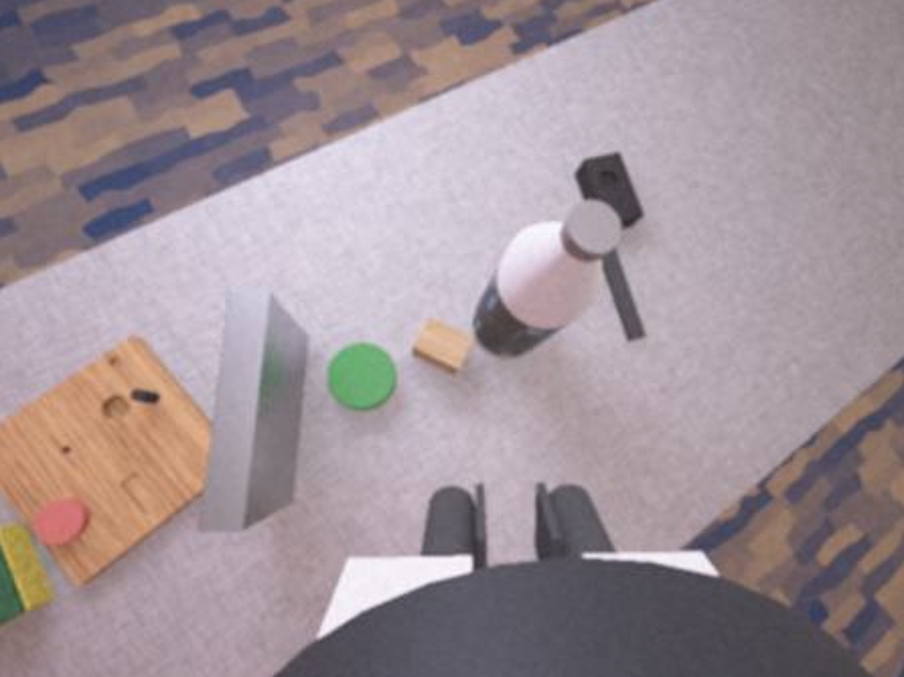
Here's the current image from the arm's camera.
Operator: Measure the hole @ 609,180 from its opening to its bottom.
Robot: ~0.007 m
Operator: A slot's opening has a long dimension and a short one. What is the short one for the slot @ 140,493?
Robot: ~0.015 m
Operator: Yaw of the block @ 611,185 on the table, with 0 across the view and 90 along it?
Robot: ~72°
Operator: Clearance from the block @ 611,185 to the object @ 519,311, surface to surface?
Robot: ~0.111 m
